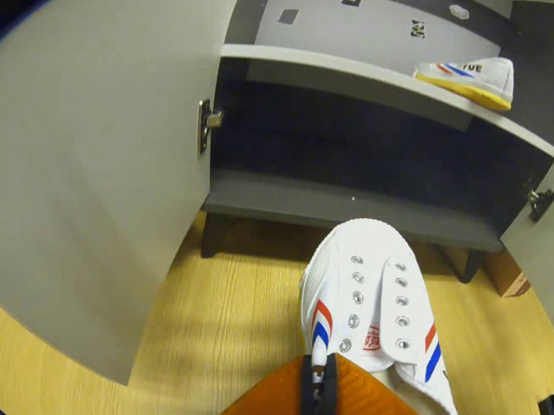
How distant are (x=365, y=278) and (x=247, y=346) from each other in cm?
21.9

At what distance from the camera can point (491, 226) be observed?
35.4cm

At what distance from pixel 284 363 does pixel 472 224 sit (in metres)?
0.362

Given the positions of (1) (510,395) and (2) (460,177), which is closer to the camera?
(1) (510,395)

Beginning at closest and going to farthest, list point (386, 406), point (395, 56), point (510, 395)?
1. point (386, 406)
2. point (510, 395)
3. point (395, 56)

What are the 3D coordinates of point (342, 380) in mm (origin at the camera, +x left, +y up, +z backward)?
(-26, -84, -91)

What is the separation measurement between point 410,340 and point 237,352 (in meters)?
0.236

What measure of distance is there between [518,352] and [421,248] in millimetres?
321

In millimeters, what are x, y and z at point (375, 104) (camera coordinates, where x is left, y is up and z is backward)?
(-186, 241, -481)

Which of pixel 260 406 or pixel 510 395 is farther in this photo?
pixel 510 395

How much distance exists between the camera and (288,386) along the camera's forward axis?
0.091 m

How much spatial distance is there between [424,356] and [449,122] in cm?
57.7

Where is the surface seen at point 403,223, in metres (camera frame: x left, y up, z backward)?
(-0.162, -0.021, -0.321)

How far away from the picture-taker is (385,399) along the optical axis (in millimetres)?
73

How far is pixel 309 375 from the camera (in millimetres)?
98

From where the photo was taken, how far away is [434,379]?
0.095m

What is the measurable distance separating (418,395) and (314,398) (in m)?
0.071

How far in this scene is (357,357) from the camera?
0.121 metres

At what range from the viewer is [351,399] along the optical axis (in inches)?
3.00

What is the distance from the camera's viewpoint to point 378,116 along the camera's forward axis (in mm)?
498

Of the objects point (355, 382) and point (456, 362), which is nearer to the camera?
point (355, 382)

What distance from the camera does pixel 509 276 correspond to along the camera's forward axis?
38.1 cm

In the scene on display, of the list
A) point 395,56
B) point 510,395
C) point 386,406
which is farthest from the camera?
point 395,56
